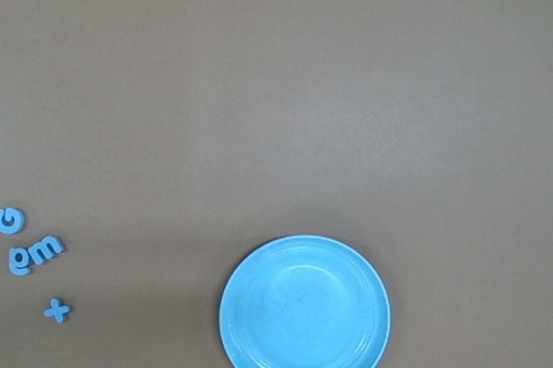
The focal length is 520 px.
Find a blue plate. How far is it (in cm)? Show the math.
Location: (305, 306)
Opposite edges: (220, 319), (389, 319)
Span in the image = 389 - 220 = 169 px
True span ~ 19.5 cm
Depth = focal length * true span / span in the image = 520 * 19.5 / 169 = 60.0 cm
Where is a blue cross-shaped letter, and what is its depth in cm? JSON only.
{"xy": [59, 310], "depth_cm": 61.4}
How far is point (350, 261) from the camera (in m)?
0.603
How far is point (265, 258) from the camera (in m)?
0.606
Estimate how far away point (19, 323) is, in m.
0.621
